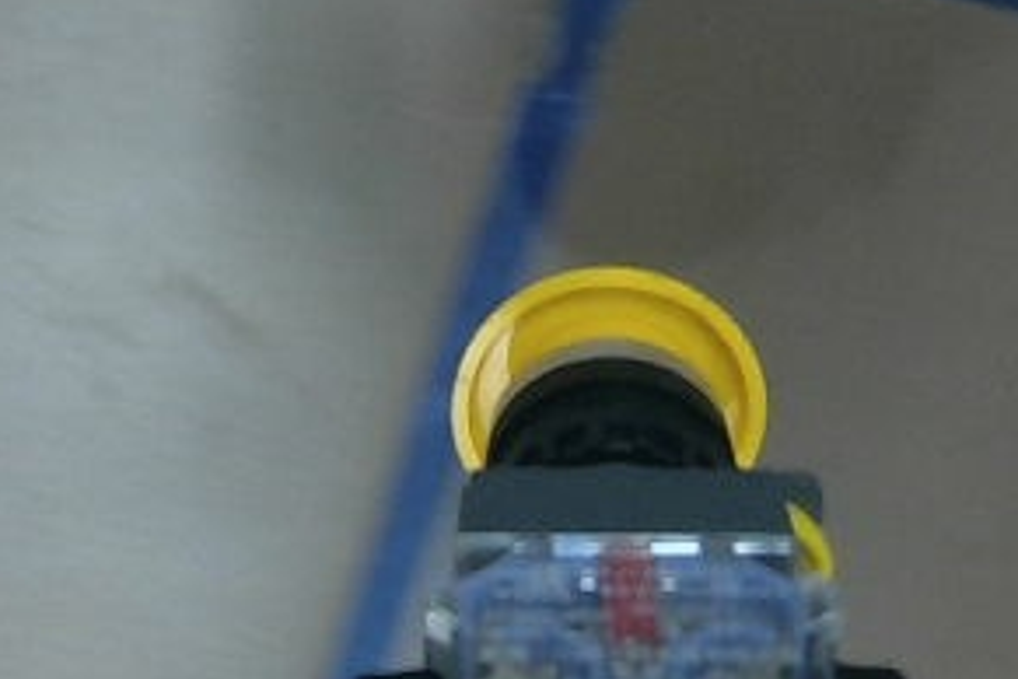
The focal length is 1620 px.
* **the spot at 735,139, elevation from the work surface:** 0.0 cm
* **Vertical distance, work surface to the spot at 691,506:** 8.5 cm
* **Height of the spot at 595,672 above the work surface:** 10.5 cm
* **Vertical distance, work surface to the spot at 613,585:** 9.6 cm
